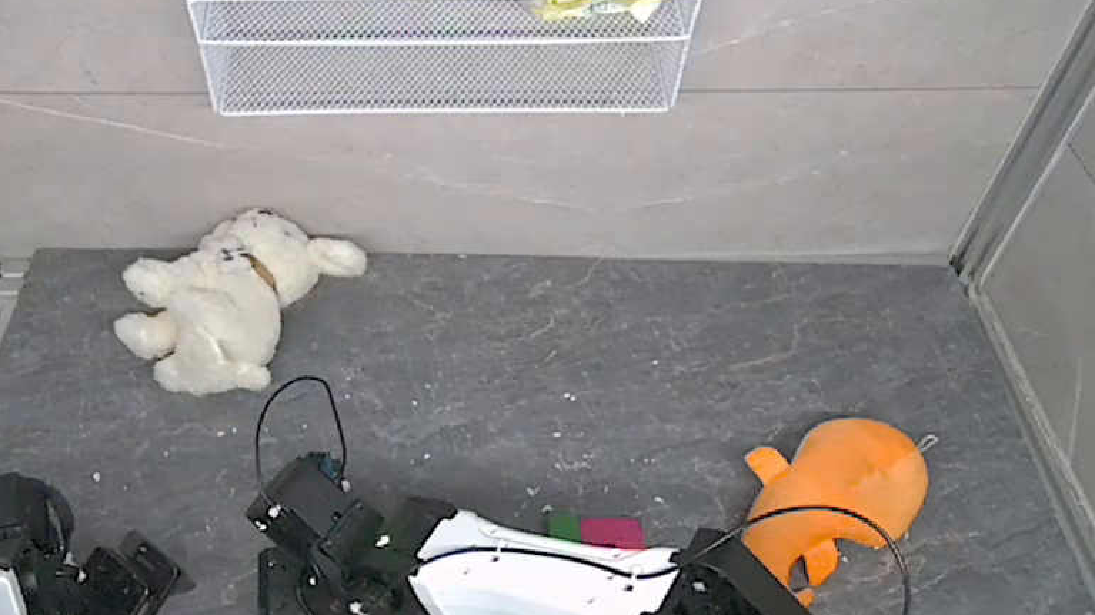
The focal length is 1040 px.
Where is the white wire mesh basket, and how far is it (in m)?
(393, 0), 0.877 m
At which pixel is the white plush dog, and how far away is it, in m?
(209, 320), 1.046 m
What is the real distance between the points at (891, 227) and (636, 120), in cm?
36.9
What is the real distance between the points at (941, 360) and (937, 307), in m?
0.083
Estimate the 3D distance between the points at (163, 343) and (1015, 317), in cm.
98.6
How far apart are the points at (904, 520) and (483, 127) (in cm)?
57.5
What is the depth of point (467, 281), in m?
1.225
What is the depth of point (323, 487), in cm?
75.4
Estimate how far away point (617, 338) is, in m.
1.168
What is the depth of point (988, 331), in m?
1.236
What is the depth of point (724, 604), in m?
0.615
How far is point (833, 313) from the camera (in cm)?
119.2
